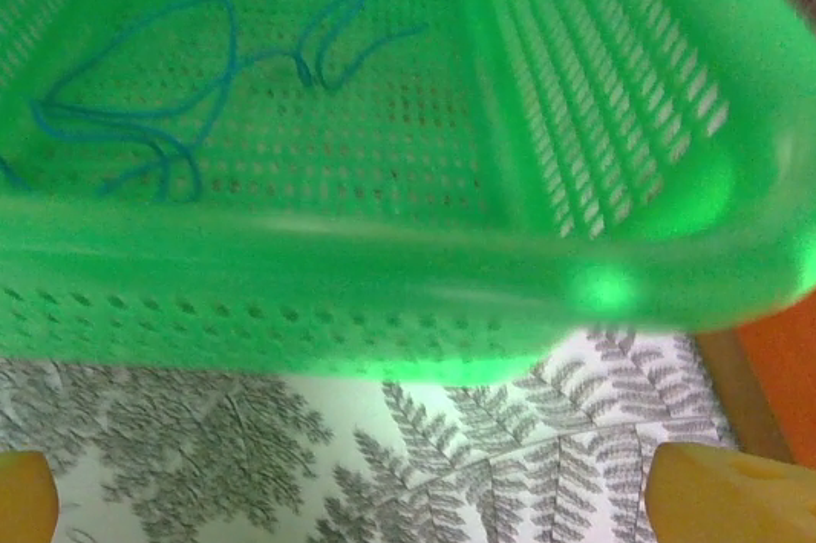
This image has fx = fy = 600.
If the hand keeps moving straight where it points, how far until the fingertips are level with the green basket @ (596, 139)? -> 4.7in along the approach axis.
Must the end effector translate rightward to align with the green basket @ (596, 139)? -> yes
